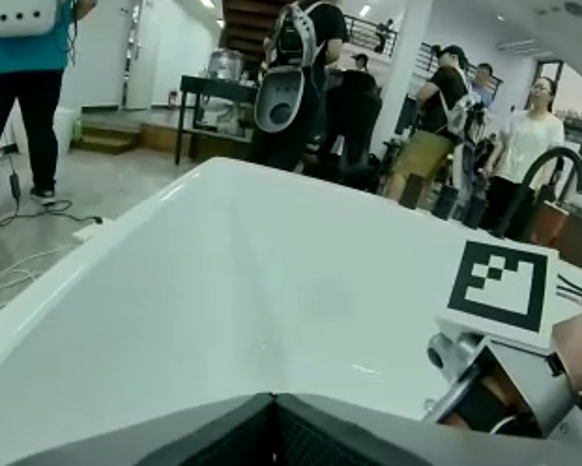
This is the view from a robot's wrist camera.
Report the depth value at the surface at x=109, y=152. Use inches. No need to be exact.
99
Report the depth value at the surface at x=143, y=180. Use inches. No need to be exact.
81
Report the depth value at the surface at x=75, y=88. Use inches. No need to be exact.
105
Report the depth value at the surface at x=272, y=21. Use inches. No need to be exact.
144
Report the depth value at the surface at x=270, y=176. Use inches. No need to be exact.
26
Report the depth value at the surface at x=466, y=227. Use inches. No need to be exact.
27
